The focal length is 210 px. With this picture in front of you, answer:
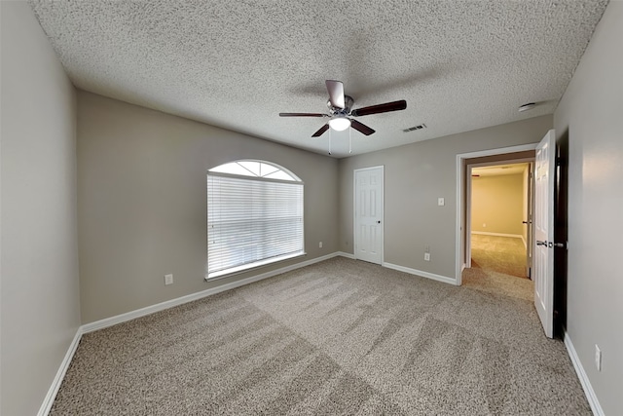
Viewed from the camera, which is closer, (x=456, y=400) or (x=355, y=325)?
(x=456, y=400)

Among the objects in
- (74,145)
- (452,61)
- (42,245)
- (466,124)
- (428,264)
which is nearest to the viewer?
(42,245)

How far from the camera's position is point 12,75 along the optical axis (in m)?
1.06

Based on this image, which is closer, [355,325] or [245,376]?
[245,376]

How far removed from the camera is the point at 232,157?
313 cm

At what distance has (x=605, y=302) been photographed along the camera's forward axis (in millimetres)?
1229

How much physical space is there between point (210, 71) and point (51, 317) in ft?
6.86

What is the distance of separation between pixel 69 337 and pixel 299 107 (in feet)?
9.68

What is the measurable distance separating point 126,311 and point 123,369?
2.82ft

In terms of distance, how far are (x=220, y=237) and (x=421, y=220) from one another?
330 cm

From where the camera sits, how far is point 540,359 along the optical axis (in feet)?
5.63

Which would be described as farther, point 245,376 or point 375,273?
point 375,273

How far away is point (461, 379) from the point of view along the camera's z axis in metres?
1.52

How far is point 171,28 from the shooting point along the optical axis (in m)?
1.35

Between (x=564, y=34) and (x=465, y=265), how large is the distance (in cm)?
383

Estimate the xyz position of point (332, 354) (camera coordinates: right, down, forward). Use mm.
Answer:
(175, 1224, 1783)

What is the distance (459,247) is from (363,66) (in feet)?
9.94

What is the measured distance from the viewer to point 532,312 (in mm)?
2412

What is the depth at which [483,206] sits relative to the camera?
776cm

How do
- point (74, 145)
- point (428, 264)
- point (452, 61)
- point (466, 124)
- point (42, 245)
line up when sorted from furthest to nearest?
point (428, 264) > point (466, 124) > point (74, 145) > point (452, 61) > point (42, 245)

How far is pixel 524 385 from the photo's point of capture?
1.48 metres

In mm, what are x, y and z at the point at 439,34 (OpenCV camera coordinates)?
(834, -1129, 1387)

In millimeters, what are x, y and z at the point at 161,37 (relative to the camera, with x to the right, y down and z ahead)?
(-1001, -1134, 1416)
